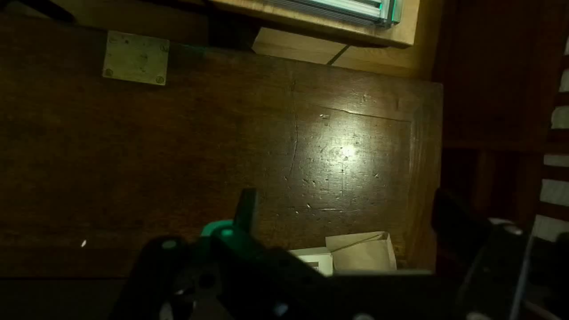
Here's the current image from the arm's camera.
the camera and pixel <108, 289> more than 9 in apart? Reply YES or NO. YES
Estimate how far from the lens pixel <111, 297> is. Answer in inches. 16.8 in
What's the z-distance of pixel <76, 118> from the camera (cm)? 41.3 cm
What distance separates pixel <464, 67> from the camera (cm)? 108.2 cm
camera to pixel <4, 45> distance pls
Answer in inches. 15.4 in
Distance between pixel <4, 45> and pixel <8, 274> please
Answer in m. 0.279 m
